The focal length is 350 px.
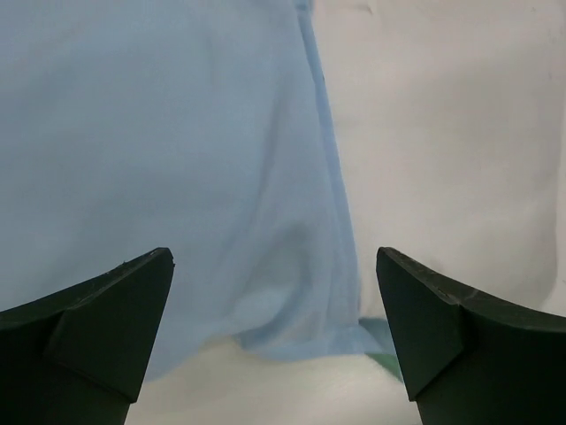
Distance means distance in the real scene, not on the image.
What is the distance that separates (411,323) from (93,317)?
94 mm

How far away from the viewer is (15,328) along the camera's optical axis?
6.7 cm

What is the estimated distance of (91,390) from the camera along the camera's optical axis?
0.090m

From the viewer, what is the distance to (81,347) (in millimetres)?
86

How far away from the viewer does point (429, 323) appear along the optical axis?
0.098 meters

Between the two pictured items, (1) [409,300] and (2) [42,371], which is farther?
(1) [409,300]

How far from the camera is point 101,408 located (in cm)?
9.5

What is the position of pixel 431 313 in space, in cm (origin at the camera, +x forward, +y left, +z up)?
(9.6, -4.1, -2.7)

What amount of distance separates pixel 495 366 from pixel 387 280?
0.226 ft

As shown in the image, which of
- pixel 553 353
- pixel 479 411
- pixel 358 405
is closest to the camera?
pixel 553 353

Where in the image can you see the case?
(160, 133)

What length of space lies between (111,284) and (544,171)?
46.5 cm

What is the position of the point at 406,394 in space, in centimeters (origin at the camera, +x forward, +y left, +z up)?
(37.8, -13.3, -19.5)

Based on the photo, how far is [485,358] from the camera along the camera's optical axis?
0.071m

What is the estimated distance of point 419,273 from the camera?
11.0 cm

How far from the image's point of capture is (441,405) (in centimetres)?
9.1

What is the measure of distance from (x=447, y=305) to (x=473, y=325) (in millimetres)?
11

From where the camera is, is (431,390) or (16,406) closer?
(16,406)
